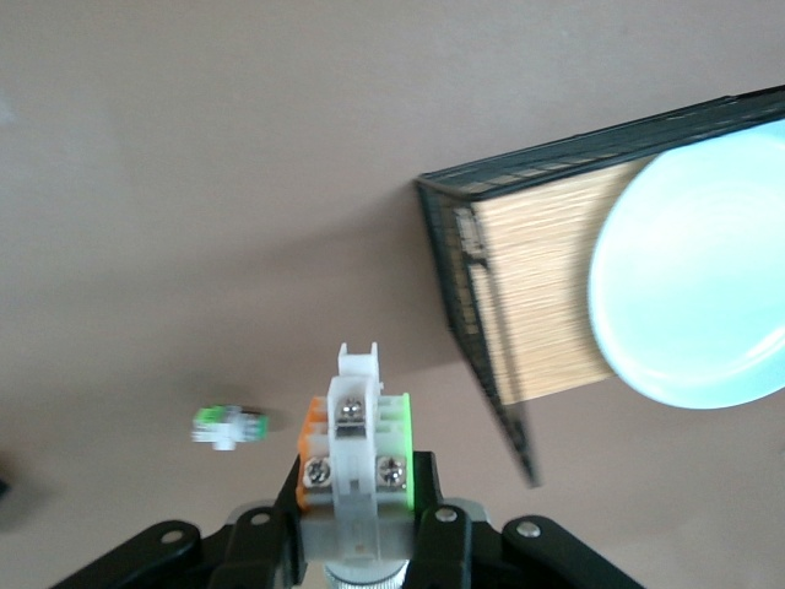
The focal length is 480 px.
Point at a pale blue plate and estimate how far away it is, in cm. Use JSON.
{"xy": [688, 273], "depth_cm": 31.1}
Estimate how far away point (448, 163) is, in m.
0.437
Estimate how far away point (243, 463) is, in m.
0.514
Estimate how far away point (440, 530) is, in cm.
11.0
